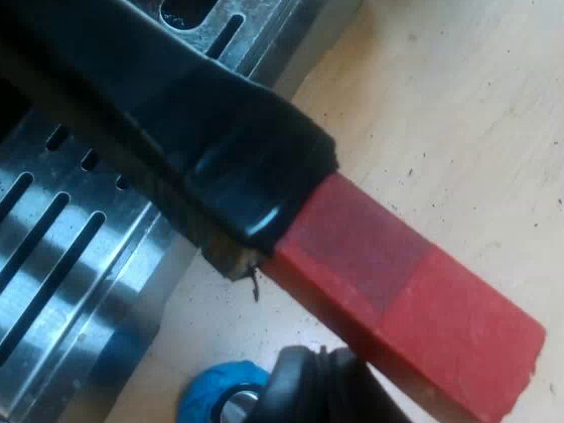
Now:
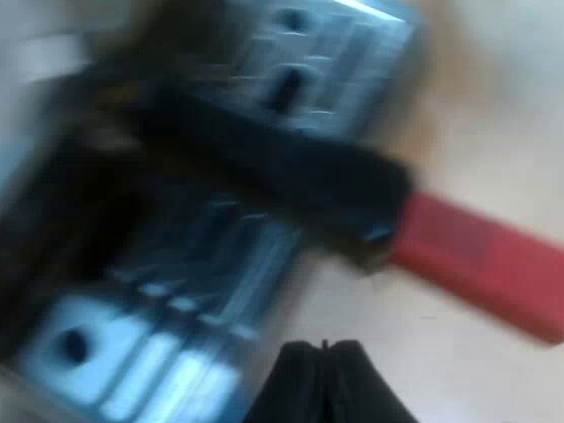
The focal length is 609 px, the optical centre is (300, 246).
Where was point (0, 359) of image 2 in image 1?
out of view
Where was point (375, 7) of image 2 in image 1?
out of view
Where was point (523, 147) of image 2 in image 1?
[455, 75]
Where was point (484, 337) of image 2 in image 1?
hidden
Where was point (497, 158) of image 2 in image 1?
[427, 85]
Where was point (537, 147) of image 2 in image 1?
[469, 76]
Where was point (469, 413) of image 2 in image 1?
hidden
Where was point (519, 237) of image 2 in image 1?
moved
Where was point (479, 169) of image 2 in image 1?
[409, 96]
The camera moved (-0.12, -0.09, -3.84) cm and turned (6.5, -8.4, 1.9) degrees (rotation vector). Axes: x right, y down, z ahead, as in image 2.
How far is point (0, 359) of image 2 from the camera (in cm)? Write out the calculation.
Match in image 1: out of view, so can't triangulate
Depth by eye ≈ 27.6 cm
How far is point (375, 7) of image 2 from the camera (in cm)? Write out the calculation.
Match in image 1: out of view, so can't triangulate
Depth by eye ≈ 35.7 cm
